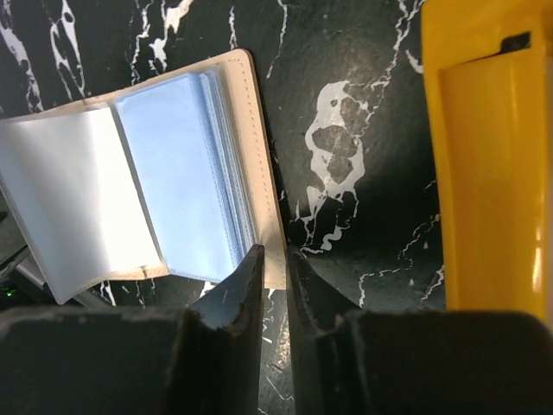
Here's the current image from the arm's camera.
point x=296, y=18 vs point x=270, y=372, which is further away point x=270, y=372
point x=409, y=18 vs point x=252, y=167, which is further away point x=252, y=167
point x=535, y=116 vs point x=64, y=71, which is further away point x=64, y=71
